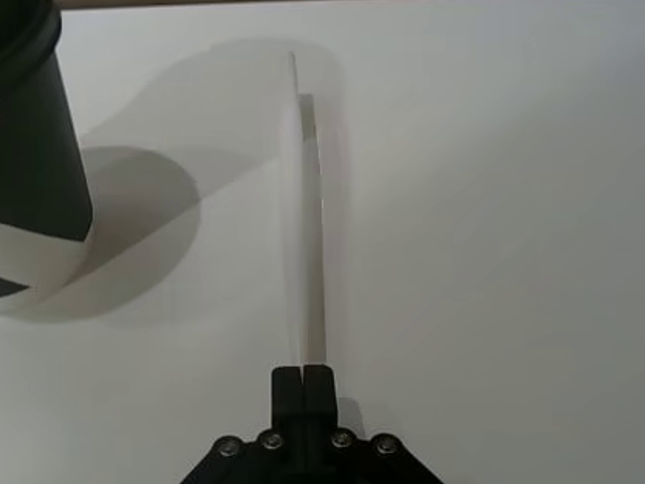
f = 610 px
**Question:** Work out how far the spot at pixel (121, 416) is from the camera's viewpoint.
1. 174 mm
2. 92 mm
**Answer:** 1

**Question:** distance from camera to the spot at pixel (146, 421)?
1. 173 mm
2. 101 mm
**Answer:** 1

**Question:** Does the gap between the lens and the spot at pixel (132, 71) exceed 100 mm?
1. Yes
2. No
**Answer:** 1

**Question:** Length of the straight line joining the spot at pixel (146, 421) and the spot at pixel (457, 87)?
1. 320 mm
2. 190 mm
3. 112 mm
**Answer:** 2

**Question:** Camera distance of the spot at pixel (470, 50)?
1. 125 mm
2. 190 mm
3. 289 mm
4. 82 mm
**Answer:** 3

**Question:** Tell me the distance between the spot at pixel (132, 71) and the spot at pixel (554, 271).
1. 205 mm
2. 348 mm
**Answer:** 1

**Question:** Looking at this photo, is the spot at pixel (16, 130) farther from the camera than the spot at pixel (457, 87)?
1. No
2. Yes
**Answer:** 1

